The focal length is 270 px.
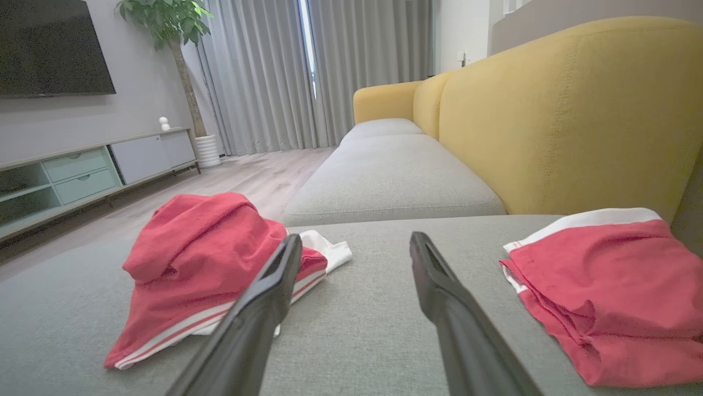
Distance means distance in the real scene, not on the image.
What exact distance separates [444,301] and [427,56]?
3831mm

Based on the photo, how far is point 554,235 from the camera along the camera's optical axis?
29.1 cm

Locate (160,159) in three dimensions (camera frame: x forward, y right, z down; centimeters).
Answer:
(241.8, -173.3, -55.1)

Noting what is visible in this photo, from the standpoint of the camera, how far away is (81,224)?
185.1 cm

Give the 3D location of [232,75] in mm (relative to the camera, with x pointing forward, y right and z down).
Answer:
(3524, -1571, -1909)

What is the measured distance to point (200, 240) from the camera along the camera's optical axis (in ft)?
0.856

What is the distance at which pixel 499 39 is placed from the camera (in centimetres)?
141.3

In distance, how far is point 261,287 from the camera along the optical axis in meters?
0.082

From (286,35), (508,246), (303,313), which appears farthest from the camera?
(286,35)

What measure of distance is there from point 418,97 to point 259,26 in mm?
2410

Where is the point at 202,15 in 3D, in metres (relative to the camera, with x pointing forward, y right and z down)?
(2.833, -1.614, -2.213)

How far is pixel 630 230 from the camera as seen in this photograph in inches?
10.17

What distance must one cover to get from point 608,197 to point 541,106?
0.728ft

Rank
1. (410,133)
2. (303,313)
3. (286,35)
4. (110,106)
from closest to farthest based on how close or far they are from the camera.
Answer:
(303,313) → (410,133) → (110,106) → (286,35)

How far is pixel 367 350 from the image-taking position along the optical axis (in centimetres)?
22.7

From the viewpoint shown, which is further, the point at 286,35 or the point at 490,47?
the point at 286,35

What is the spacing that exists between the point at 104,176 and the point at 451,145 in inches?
93.41

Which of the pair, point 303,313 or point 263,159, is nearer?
point 303,313

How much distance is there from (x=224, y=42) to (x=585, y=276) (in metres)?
4.309

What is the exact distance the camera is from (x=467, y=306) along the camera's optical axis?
7.2 cm

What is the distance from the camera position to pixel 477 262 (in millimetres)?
325

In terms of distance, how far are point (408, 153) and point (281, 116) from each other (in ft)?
10.319
